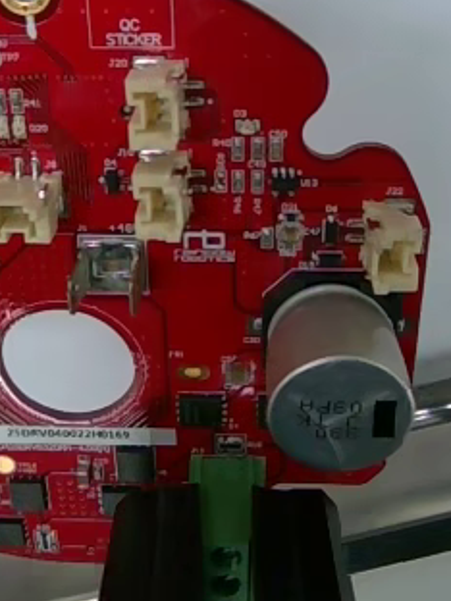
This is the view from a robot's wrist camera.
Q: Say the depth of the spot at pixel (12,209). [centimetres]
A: In this image, the depth of the spot at pixel (12,209) is roughly 9.5 cm.
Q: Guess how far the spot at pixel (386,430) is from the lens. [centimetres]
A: The spot at pixel (386,430) appears at a camera distance of 9.7 cm.
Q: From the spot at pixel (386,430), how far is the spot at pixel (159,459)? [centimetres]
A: The vector from the spot at pixel (386,430) to the spot at pixel (159,459) has a length of 3.9 cm.
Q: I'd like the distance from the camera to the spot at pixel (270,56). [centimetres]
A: Seen from the camera, the spot at pixel (270,56) lies at a depth of 8.9 cm.
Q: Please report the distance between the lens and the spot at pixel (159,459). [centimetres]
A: Relative to the camera, the spot at pixel (159,459) sits at a depth of 12.1 cm.
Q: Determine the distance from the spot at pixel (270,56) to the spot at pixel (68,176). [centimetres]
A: Between the spot at pixel (270,56) and the spot at pixel (68,176), the distance is 3.0 cm.
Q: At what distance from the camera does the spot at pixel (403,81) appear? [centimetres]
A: From the viewpoint of this photo, the spot at pixel (403,81) is 16.1 cm away.
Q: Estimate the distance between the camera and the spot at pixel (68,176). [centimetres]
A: The spot at pixel (68,176) is at a depth of 9.7 cm.
